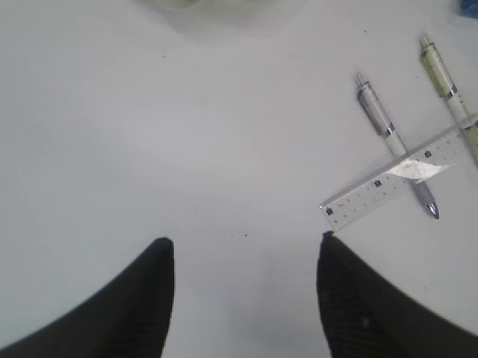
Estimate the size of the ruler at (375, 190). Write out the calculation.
Real size ≈ 13.9 cm
Opposite edges: (327, 219), (463, 139)
Apparent size = √((463 - 327)² + (219 - 139)²) = 158 px
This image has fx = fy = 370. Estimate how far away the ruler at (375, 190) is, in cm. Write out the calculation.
Distance from the camera = focal length · real size / apparent size = 370 · 13.9 / 158 = 32.6 cm
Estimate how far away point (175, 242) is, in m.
0.329
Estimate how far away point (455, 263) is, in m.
0.332
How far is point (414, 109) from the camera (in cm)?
33.7
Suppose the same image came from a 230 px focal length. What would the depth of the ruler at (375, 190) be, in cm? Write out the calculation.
Distance from the camera = focal length · real size / apparent size = 230 · 13.9 / 158 = 20.2 cm
